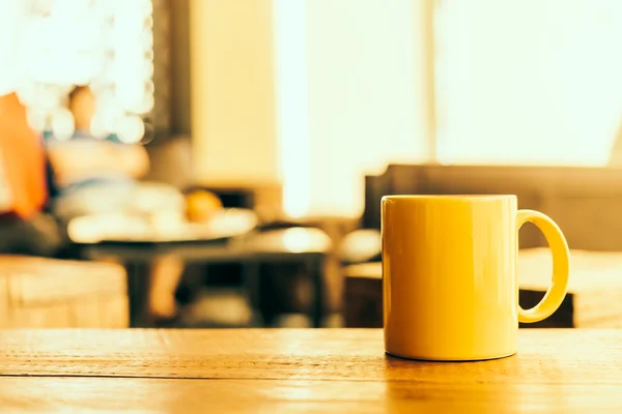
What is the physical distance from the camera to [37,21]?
173 inches

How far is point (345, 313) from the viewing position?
4.33ft

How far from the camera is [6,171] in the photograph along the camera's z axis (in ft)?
9.66

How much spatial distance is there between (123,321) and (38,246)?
1.02 metres

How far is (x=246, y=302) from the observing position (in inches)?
151

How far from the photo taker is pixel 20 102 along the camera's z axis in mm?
3121

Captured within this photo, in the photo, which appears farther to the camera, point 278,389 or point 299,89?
point 299,89

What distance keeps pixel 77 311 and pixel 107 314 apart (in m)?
0.10

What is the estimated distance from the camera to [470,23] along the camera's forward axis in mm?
4934

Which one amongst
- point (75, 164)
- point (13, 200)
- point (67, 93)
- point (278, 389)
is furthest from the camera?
point (67, 93)

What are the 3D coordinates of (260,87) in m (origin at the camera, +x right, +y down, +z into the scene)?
(-0.31, -0.73, 4.86)

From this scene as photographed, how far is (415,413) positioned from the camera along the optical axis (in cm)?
42

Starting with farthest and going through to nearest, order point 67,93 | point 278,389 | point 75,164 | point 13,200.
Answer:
1. point 67,93
2. point 75,164
3. point 13,200
4. point 278,389

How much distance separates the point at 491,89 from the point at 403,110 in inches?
21.5

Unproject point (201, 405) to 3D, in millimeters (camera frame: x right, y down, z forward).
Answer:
(-61, 111, 445)

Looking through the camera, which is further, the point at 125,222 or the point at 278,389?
the point at 125,222

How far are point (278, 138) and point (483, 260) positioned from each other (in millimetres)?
4359

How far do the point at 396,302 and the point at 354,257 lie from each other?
2233 millimetres

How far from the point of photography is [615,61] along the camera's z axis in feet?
14.6

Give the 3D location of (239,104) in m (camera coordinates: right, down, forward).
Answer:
(-0.43, -0.63, 4.87)

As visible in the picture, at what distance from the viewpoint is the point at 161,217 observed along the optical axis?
305cm

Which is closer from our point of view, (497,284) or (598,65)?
(497,284)

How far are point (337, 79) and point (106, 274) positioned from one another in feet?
10.6
